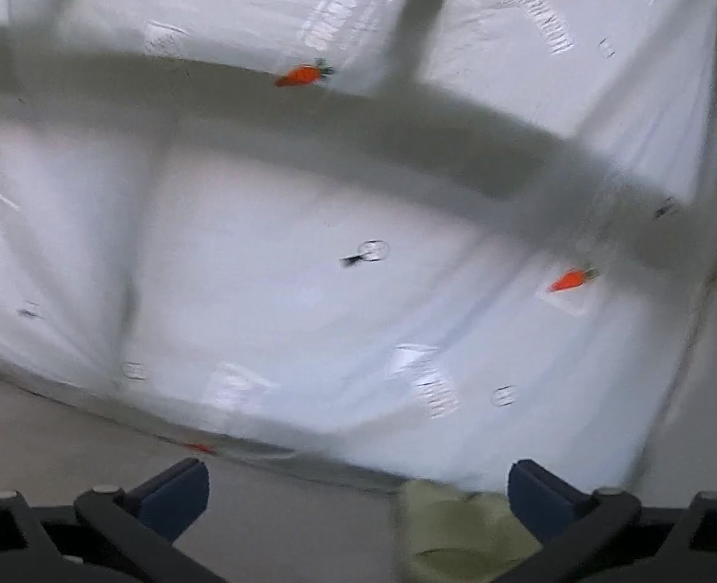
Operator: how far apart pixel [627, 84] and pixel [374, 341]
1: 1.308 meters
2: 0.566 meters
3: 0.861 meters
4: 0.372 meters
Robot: 2
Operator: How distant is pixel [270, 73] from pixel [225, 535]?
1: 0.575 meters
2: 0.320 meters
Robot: 1
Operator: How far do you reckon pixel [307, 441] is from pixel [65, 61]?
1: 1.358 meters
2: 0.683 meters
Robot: 2
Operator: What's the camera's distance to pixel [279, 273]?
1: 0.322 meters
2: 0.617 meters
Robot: 2
